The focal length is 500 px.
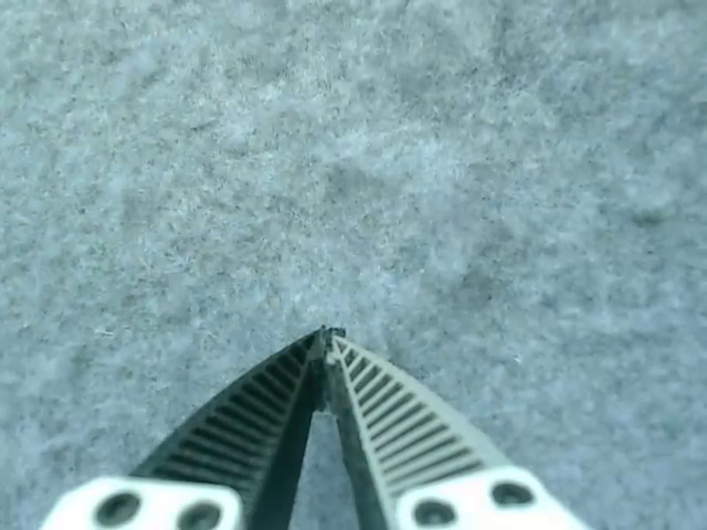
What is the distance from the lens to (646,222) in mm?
131

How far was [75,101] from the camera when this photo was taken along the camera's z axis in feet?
0.537

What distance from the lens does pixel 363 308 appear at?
14.1cm

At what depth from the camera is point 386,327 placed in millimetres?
139

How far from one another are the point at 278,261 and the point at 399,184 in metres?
0.042

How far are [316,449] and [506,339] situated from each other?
61 millimetres

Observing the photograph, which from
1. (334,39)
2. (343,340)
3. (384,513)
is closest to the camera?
(384,513)

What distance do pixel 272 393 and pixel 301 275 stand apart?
1.91 inches

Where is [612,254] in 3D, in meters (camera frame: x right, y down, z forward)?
(0.068, -0.003, 0.131)

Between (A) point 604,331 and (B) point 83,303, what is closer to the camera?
(A) point 604,331

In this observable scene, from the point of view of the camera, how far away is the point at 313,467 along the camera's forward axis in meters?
0.139

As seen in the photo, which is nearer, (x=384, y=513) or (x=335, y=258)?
(x=384, y=513)

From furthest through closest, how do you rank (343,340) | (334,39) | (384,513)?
(334,39) → (343,340) → (384,513)

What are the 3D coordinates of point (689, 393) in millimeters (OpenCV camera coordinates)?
(84, 33, 125)

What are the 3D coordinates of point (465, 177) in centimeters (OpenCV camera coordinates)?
(3.1, -2.4, 14.0)

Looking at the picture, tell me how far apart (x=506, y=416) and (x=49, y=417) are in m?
0.137

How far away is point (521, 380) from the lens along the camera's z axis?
0.132 m

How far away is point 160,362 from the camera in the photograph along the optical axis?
150 mm

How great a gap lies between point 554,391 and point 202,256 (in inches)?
4.19

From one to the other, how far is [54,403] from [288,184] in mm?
99

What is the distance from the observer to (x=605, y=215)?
0.435ft

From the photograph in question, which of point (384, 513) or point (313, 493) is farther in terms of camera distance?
point (313, 493)

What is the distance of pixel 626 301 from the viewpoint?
0.130 m
